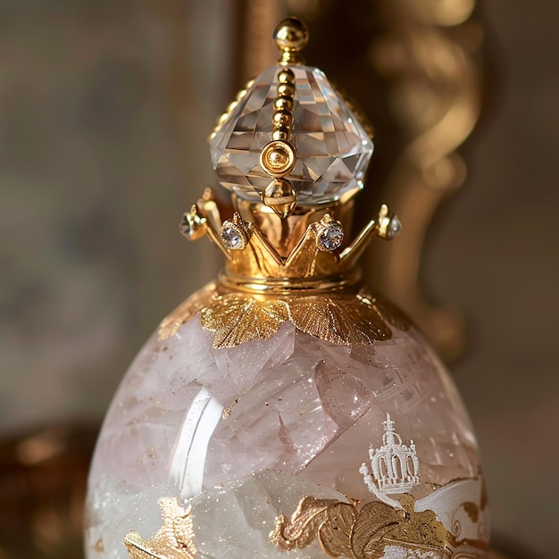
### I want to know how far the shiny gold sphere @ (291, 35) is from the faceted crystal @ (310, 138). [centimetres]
1.9 centimetres

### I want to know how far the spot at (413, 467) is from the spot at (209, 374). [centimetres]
3.5 centimetres

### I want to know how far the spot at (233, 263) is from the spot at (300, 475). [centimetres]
4.0 centimetres

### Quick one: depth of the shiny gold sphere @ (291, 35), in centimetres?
23.1 centimetres

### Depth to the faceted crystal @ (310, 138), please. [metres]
0.225 metres

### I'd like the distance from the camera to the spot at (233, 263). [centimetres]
23.4 centimetres

